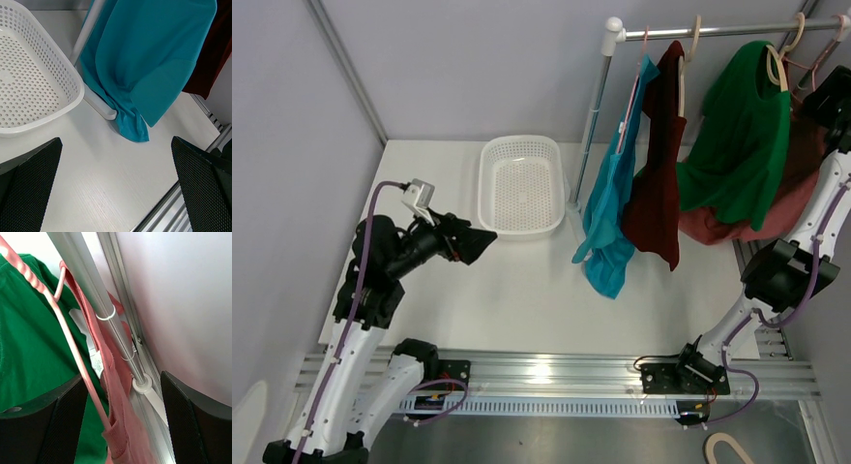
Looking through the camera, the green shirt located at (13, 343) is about 18.5 cm away.
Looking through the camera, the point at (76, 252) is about 13.2 cm away.
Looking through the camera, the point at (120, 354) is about 30.8 cm away.
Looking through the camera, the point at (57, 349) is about 26.4 cm away.
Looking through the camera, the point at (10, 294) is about 20.2 cm away.
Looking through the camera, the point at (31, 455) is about 6.6 cm away.
